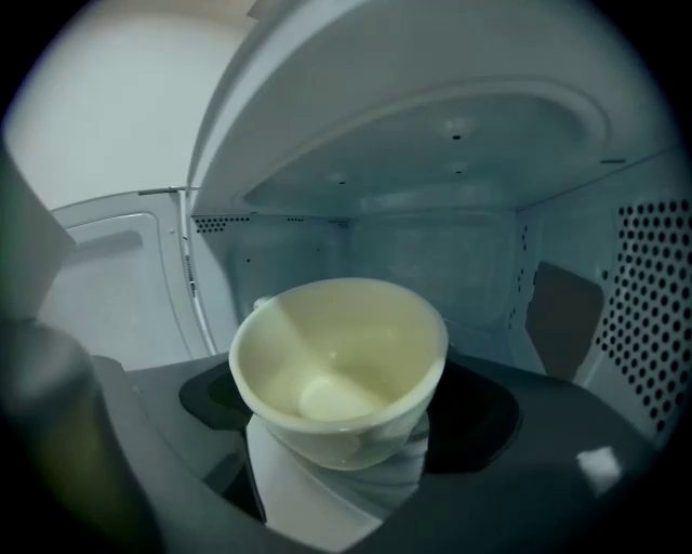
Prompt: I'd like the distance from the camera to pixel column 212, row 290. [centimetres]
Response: The depth is 16.4 centimetres.

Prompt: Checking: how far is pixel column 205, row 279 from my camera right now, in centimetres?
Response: Looks like 15.7 centimetres.

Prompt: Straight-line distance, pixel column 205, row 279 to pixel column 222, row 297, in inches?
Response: They're about 1.2 inches apart.

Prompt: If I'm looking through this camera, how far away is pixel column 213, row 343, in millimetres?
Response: It's roughly 165 millimetres from the lens.

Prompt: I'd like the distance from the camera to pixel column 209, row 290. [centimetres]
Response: That's 16.1 centimetres.

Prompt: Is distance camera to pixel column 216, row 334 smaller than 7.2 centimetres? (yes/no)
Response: no

